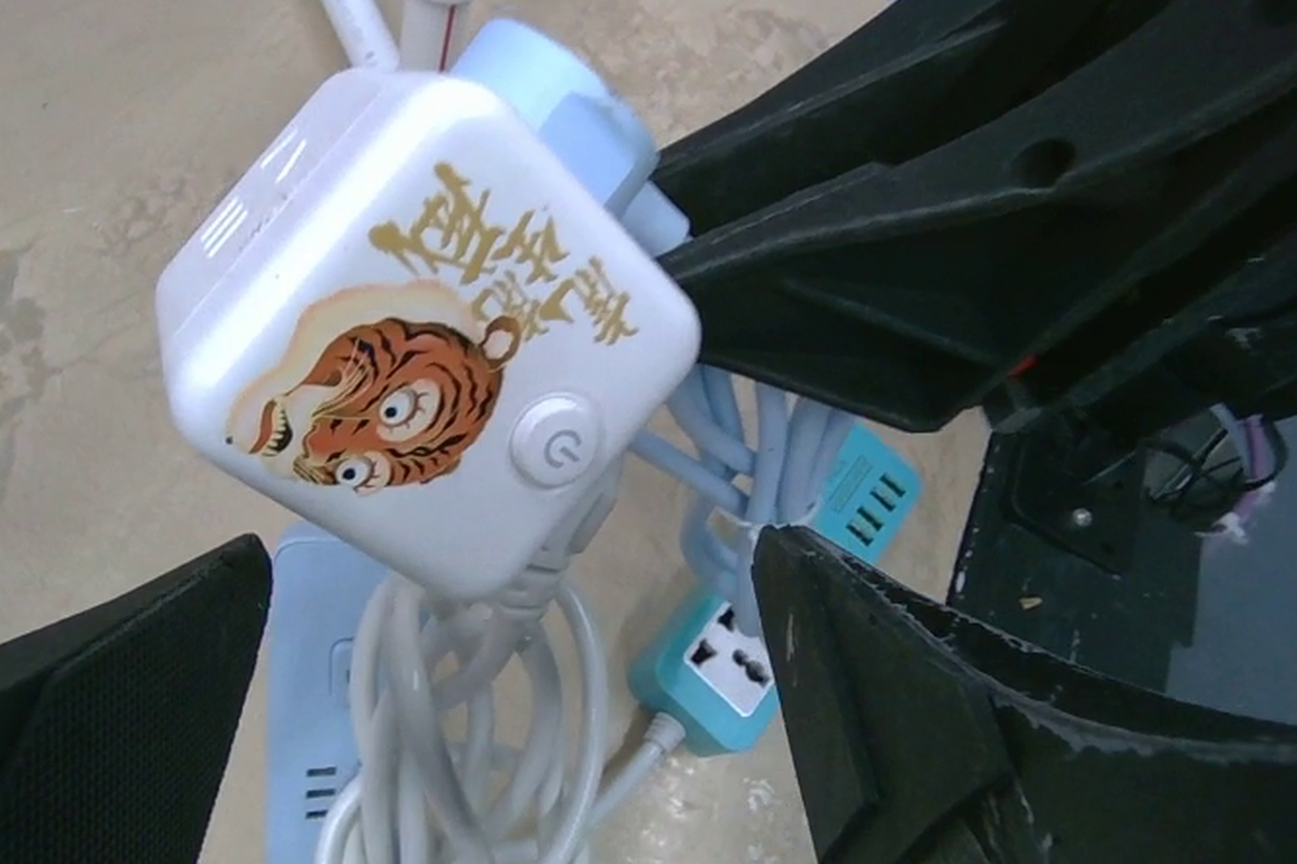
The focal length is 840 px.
will need to grip the white plug located at <428, 331>, how wide is it
1) 6.0 cm
2) 2.7 cm
3) 4.1 cm
Answer: 1
Which is the more faraway one, the white plug located at <428, 331> or the light blue plug located at <703, 674>?
1) the light blue plug
2) the white plug
Answer: 1
